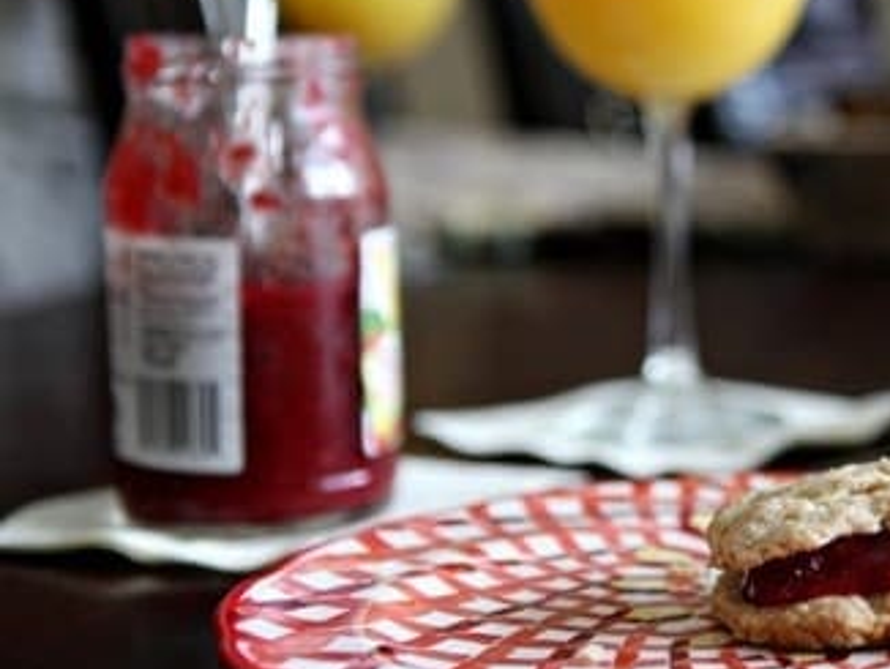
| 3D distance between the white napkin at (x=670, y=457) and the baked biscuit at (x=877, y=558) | 24.5 cm. |
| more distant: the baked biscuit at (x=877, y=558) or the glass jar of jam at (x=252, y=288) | The glass jar of jam. |
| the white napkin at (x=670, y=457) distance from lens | 88.9 cm. |
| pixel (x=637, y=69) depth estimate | 102.9 cm. |
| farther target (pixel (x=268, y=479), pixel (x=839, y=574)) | Pixel (x=268, y=479). |
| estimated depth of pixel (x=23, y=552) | 77.8 cm. |
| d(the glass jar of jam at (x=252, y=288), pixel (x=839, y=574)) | 19.4 cm. |
